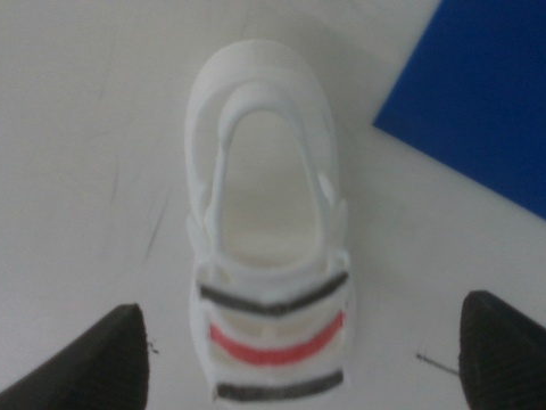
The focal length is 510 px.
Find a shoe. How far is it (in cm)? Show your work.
Pixel: (272, 295)
Opposite edges: (187, 222), (344, 218)
Size in pixels = sqrt((344 - 187)**2 + (222 - 218)**2) = 157 px
Actual size ~ 5.4 cm
Depth = focal length * actual size / size in pixels = 510 * 5.4 / 157 = 17.5 cm
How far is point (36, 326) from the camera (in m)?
0.18
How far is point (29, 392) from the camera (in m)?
0.08
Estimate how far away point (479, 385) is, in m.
0.11
